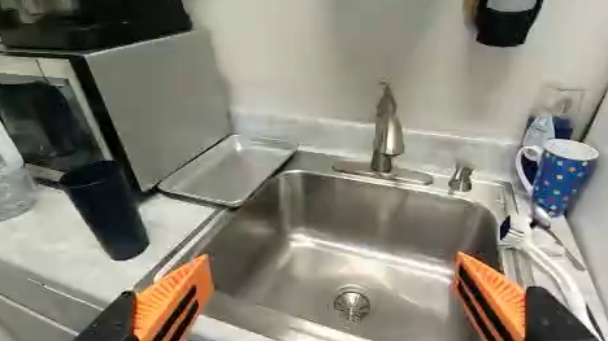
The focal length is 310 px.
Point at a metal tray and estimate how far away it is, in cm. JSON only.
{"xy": [221, 178], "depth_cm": 79.9}
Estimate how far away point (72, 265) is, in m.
0.58
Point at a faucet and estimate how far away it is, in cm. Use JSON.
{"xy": [389, 143], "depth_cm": 74.1}
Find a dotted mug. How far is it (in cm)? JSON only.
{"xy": [565, 160], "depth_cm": 59.2}
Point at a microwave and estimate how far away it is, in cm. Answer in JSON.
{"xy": [143, 104], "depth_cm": 67.0}
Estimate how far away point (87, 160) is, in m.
0.65
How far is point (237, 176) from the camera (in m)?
0.81
